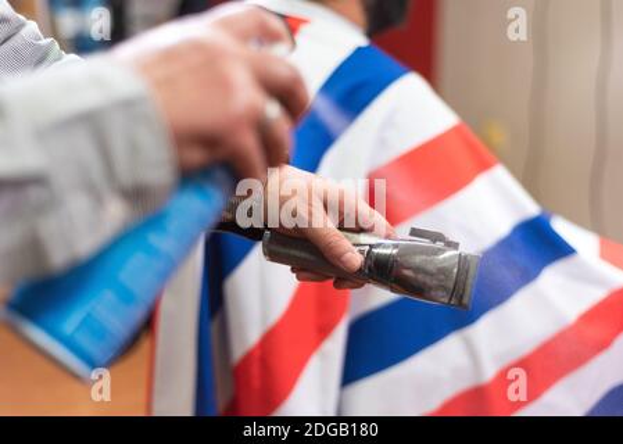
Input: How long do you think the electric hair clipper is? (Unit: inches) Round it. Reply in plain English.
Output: Around 7 in, longest side.
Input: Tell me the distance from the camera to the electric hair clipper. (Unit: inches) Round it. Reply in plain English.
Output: The electric hair clipper sits about 35 in away.
